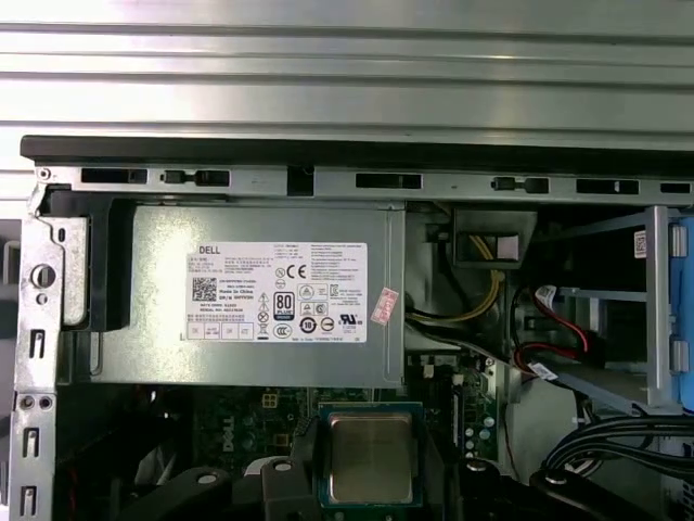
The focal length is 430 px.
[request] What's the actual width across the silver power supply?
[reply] about 106 millimetres
